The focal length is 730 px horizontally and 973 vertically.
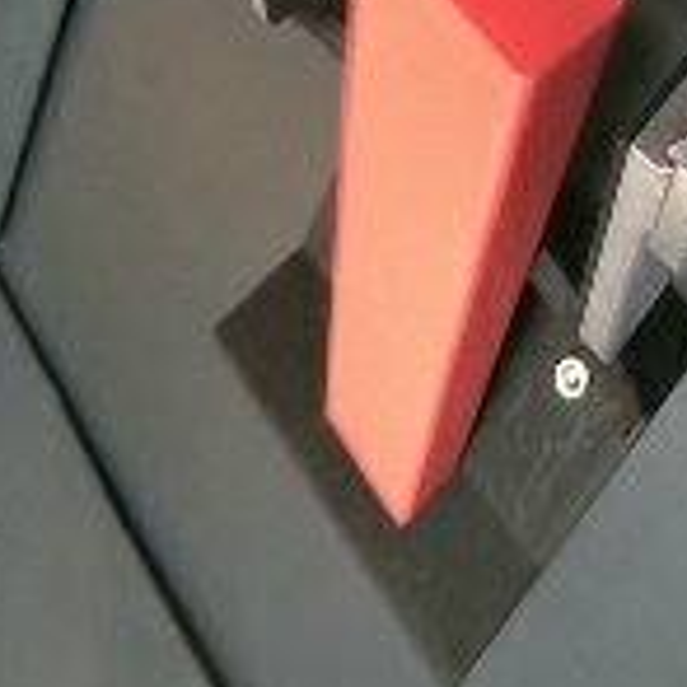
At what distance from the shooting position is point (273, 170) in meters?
0.28

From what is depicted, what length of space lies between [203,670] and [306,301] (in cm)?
14.7

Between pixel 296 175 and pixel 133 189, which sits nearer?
pixel 296 175

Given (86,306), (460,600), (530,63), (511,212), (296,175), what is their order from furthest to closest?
1. (86,306)
2. (296,175)
3. (460,600)
4. (511,212)
5. (530,63)

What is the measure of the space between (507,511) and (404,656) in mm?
69

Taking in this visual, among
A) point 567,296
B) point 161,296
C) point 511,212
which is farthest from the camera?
point 161,296

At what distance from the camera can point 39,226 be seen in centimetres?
37.8

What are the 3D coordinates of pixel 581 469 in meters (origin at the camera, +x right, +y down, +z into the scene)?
(0.072, 0.029, 0.218)

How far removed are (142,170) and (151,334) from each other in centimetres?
5.5

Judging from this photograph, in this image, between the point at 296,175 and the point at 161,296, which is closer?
the point at 296,175

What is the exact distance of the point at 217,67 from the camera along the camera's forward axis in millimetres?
293

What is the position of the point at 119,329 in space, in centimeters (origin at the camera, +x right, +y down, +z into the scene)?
(-10.4, -0.6, 35.1)

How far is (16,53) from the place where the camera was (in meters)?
0.34

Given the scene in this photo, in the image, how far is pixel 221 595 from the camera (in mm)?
332

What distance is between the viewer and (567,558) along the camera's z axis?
23.2 cm

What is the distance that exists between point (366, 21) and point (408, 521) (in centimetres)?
13.8

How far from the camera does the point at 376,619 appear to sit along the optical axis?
28.1cm

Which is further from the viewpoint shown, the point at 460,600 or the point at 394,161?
the point at 460,600

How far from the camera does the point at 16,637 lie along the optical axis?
34.2cm

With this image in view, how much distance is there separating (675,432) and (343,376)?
0.10m

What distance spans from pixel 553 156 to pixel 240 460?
0.21 metres

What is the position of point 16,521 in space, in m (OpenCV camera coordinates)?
(-0.152, 0.062, 0.359)

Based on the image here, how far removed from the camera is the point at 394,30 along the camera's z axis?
123mm
